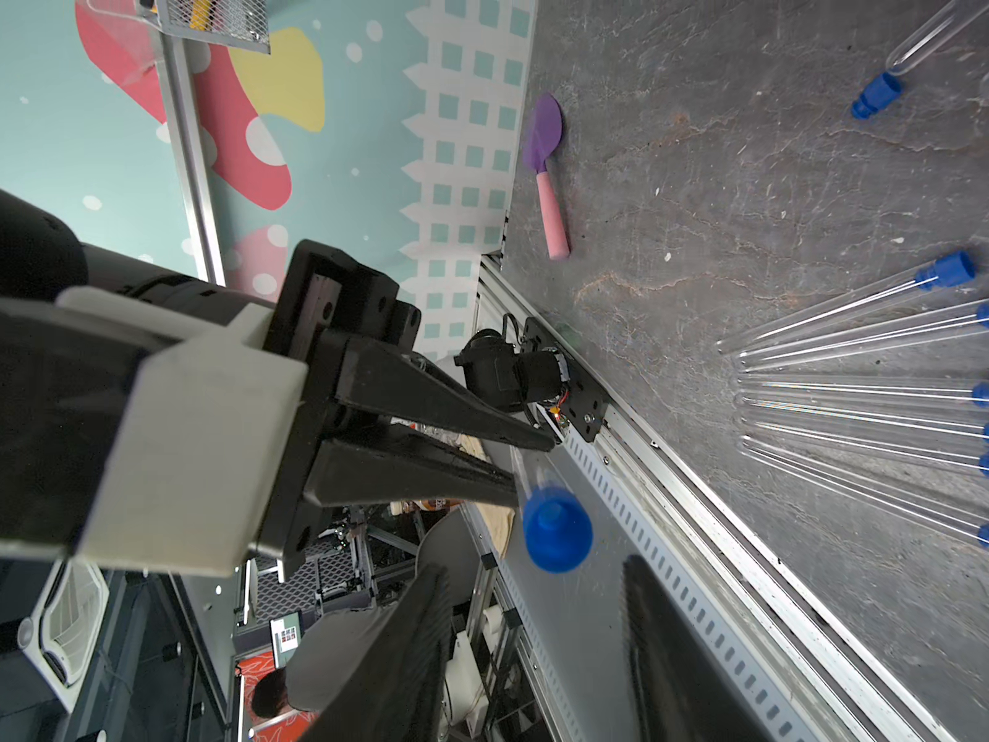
1. Say whether the tube located at (949,271) is less than 30 inches from the pincer tips. Write 1 for yes and 0 for no.
1
2. how far do the fingers have to go forward to get to the blue stopper located at (882,91)
I need it in inches. Just the number.
8.1
3. how far left-right is the blue stopper located at (882,91) relative to the hand
I need it in inches.
7.6 right
4. In the wrist cam, what up/down offset separates the end effector's pointing axis from the blue stopper located at (882,91) in inches?
4.3 up
